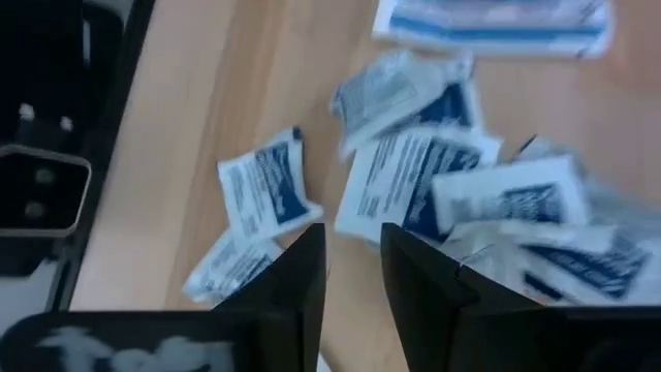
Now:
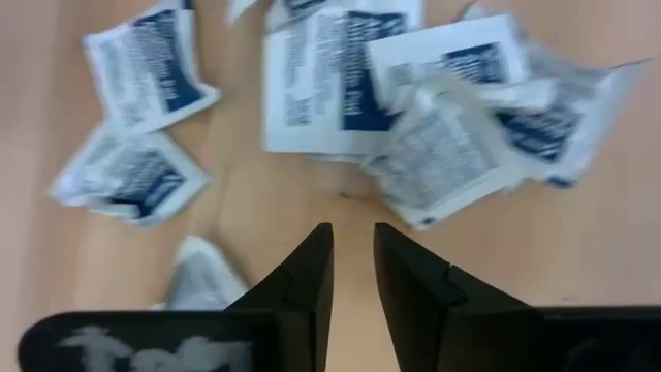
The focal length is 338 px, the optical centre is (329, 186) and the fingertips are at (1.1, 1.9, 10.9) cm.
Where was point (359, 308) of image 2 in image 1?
out of view
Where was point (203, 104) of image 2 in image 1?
[308, 218]
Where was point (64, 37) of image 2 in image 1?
[203, 163]
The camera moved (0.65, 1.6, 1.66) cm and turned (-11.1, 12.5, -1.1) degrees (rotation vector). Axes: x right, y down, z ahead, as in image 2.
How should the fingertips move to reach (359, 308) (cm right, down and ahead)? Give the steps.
In image 1: out of view, so can't triangulate
Depth ≈ 12.5 cm
Right of the camera = (x - centre x) * depth / focal length = (359 - 329) * 12.5 / 338 = 1.1 cm
Down from the camera = (y - centre y) * depth / focal length = (308 - 186) * 12.5 / 338 = 4.5 cm
Offset = (right, down, depth) - fingertips = (1.1, 4.5, 12.5) - (1.1, 1.9, 10.9) = (0.0, 2.6, 1.6) cm
Between the fingers? no
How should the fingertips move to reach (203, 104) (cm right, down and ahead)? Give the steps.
In image 1: (308, 218)
Lens distortion: small
Without the rotation = (308, 218) rotated by (11.1, -12.5, 1.1) degrees = (231, 151)
Disparity in y = 151 - 104 = 47 px
Pixels from centre = 151 - 186 = -35 px
Depth = (focal length * move down - pixels from centre * move ahead) / disparity = (338 * 1.6 - (-35) * 1.66) / 47 = (540.8 - (-58.1)) / 47 = 598.9 / 47 = 12.7 cm
Right of the camera = (x - centre x) * depth / focal length = (203 - 329) * 12.7 / 338 = -4.7 cm
Down from the camera = (y - centre y) * depth / focal length = (104 - 186) * 12.7 / 338 = -3.1 cm
Offset = (right, down, depth) - fingertips = (-4.7, -3.1, 12.7) - (1.1, 1.9, 10.9) = (-5.8, -5.0, 1.8) cm
Between the fingers? no
